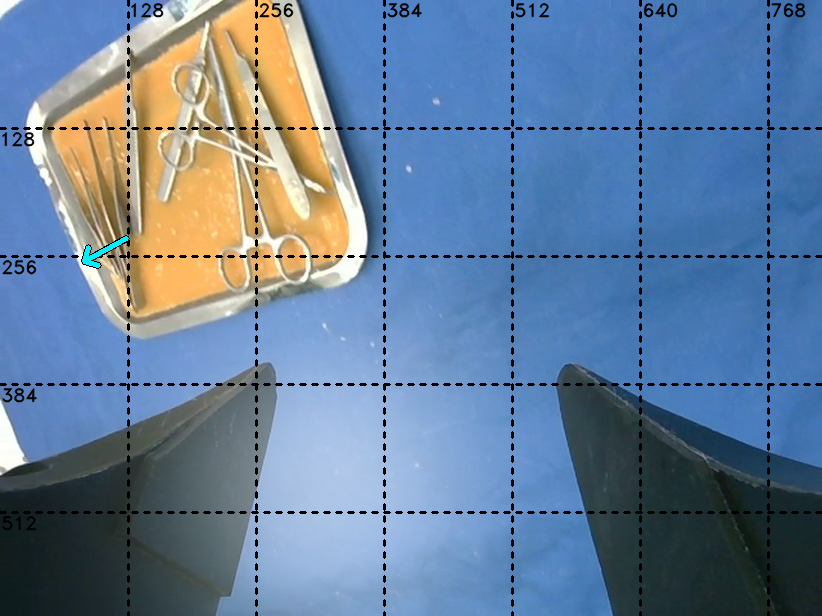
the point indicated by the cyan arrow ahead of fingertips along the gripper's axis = 205 mm
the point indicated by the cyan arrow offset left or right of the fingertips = 267 mm to the left
